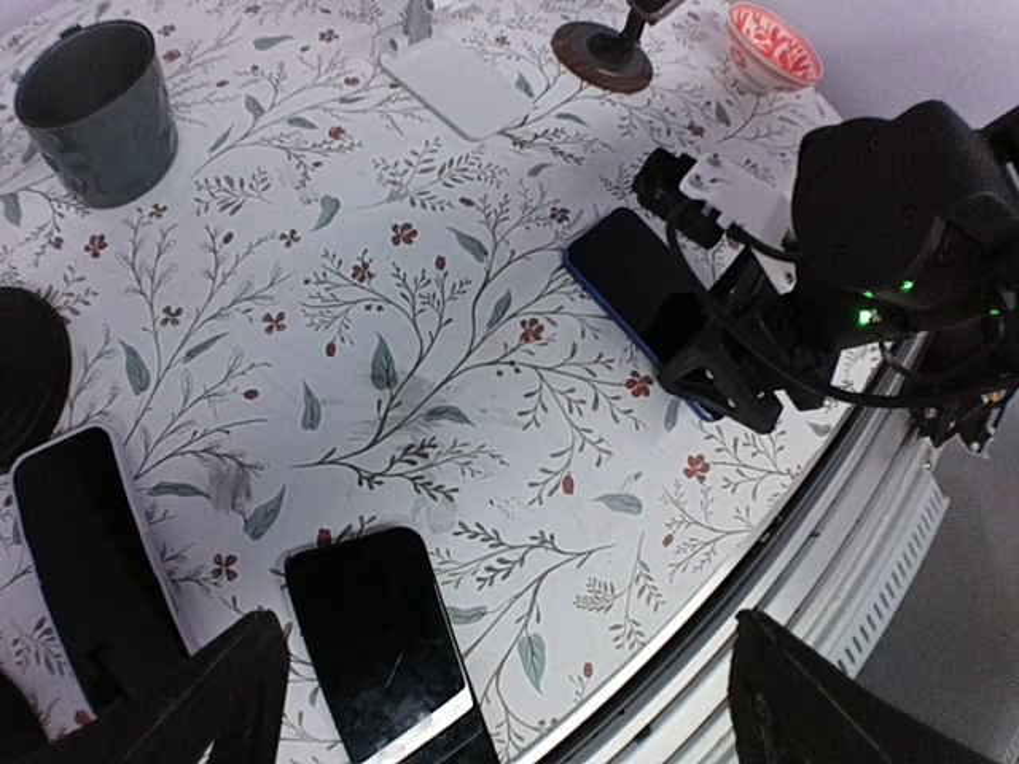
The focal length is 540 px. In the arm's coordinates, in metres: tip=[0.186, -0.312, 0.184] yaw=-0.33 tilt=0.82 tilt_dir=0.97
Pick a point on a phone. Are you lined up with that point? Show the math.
Phone: pixel (376, 629)
Going straight down, the gripper lands at: (414, 591)
Error right in the image ≈ -0.019 m
Error up in the image ≈ -0.019 m
Image right, in the arm's axes = (cos(yaw), sin(yaw)) = (cos(-0.33), sin(-0.33)) = (0.946, -0.324)
Image up, in the arm's axes = (-sin(yaw), cos(yaw)) = (0.324, 0.946)
Move = error right × image right + error up × image up = -0.019 × (0.946, -0.324) + (-0.019) × (0.324, 0.946) = (-0.024, -0.012) m
Goal = tip + move = (0.186, -0.312) + (-0.024, -0.012) = (0.162, -0.324) m
Distance to move = √((-0.024)² + (-0.012)²) = 0.027 m
Lined up (within 0.02 m)? 0.027 ≥ 0.02, so no
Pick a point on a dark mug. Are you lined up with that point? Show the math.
Dark mug: pixel (89, 102)
Going straight down, the gripper lands at: (414, 591)
Error right in the image ≈ -0.238 m
Error up in the image ≈ 0.265 m
Image right, in the arm's axes = (cos(yaw), sin(yaw)) = (cos(-0.33), sin(-0.33)) = (0.946, -0.324)
Image up, in the arm's axes = (-sin(yaw), cos(yaw)) = (0.324, 0.946)
Move = error right × image right + error up × image up = -0.238 × (0.946, -0.324) + 0.265 × (0.324, 0.946) = (-0.139, 0.328) m
Goal = tip + move = (0.186, -0.312) + (-0.139, 0.328) = (0.047, 0.016) m
Distance to move = √((-0.139)² + 0.328²) = 0.356 m
Lined up (within 0.02 m)? 0.356 ≥ 0.02, so no
